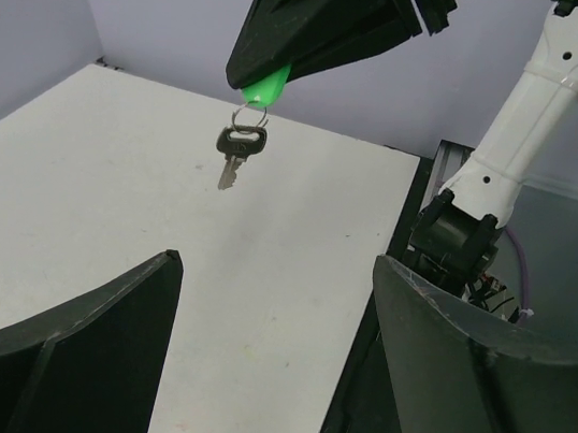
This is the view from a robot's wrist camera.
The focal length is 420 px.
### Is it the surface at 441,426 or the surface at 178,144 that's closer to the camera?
The surface at 441,426 is nearer the lens.

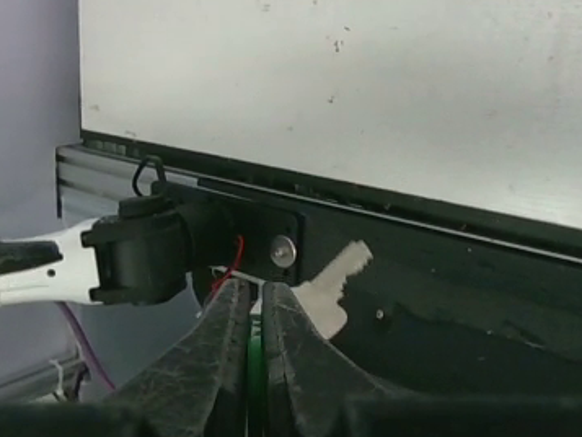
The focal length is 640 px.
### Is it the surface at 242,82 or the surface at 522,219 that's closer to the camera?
The surface at 522,219 is nearer the lens.

